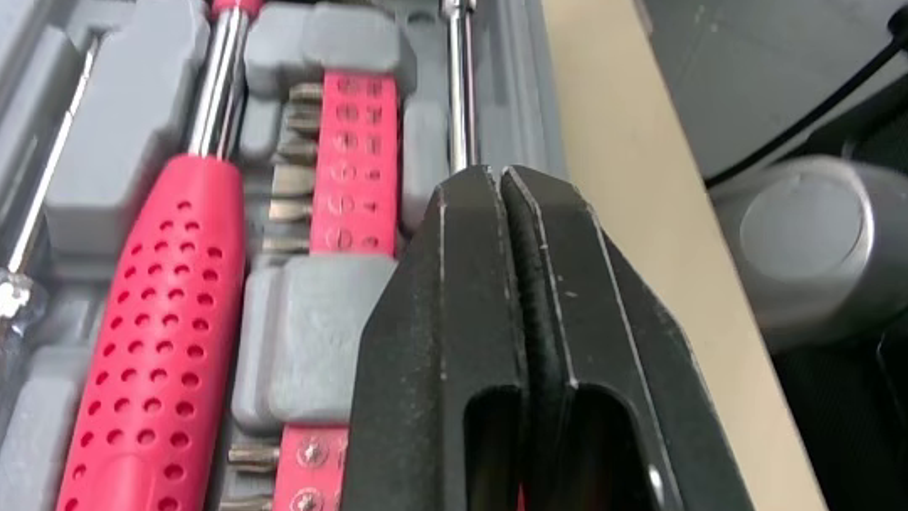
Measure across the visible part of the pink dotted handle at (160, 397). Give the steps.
Real size ≈ 2.1 cm
Edges: (86, 383), (221, 410)
Size in the image = √((221 - 86)² + (410 - 383)²) = 138 px
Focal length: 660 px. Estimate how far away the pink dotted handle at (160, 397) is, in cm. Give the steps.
Distance = focal length × real size / size in the image = 660 × 2.1 / 138 = 10.0 cm
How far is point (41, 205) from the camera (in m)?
0.125
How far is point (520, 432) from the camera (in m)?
0.060
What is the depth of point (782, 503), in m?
0.126
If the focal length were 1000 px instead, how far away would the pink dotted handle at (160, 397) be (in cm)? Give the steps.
Distance = focal length × real size / size in the image = 1000 × 2.1 / 138 = 15.2 cm
